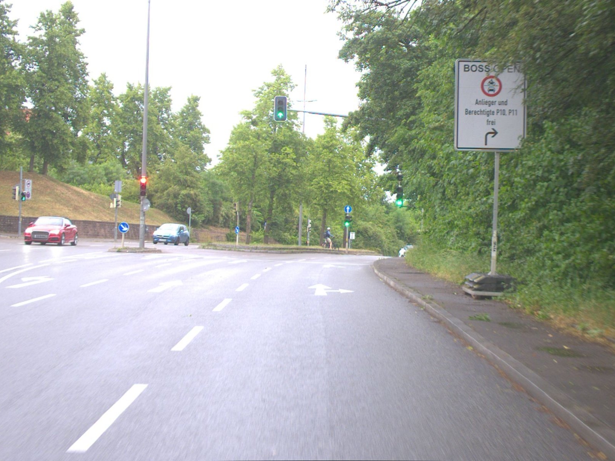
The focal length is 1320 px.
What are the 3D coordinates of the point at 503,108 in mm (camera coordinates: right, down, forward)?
(3430, -2119, 23036)

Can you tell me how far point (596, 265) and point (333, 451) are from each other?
12.3 metres

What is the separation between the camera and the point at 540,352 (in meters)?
13.3

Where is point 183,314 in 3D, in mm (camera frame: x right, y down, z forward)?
(-1775, 1188, 18892)

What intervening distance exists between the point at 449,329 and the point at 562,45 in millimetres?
3996

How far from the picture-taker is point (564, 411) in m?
9.76

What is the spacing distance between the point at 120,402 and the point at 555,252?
44.7 ft

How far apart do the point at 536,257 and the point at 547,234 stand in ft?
6.32

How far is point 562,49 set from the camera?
578 inches

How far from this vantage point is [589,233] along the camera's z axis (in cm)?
1864

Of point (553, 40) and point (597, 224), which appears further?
point (597, 224)

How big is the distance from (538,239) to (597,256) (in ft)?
15.9

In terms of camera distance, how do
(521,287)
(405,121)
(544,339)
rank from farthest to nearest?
(405,121), (521,287), (544,339)

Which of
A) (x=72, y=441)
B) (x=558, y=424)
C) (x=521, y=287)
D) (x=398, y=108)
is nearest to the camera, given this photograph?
(x=72, y=441)

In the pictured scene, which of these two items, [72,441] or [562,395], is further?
[562,395]

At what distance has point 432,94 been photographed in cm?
4079

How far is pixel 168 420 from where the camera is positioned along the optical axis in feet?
30.7

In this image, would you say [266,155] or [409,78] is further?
[266,155]

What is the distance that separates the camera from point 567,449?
8339mm

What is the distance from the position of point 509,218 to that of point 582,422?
52.0 ft

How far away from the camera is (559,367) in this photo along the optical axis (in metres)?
11.9

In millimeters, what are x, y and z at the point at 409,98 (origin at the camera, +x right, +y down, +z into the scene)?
(3422, -4393, 44197)

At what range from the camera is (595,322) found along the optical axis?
15907 millimetres
